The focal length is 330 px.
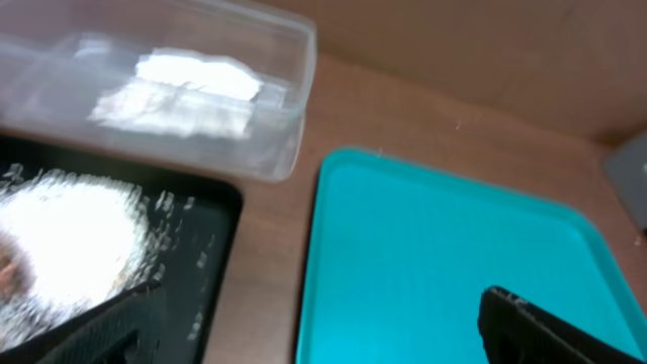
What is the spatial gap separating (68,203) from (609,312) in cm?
60.3

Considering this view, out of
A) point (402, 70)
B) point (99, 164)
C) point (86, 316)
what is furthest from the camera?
point (402, 70)

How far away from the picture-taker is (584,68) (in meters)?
0.562

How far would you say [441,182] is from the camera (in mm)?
449

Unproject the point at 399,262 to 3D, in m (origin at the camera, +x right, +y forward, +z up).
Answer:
(0.082, 0.358, -0.087)

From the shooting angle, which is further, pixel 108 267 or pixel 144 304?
pixel 108 267

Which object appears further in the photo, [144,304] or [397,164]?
[397,164]

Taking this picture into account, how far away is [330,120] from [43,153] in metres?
0.328

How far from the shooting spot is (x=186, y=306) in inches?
10.73

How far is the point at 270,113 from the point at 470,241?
0.286 m

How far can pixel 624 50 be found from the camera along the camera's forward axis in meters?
0.532

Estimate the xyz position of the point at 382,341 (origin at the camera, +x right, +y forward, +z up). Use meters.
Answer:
(0.053, 0.300, -0.145)

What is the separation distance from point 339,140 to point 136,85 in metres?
0.252

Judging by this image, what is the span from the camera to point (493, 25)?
0.525 m

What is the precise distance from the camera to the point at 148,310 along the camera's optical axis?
3.36 inches

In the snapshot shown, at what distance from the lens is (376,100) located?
1.792ft

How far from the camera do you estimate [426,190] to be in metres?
0.440

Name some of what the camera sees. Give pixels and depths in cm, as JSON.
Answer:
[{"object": "teal tray", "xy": [444, 243], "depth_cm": 39.2}, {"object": "black tray", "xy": [202, 264], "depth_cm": 29.8}, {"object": "tub", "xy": [273, 111], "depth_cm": 30.5}, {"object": "rice", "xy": [70, 233], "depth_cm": 28.1}]
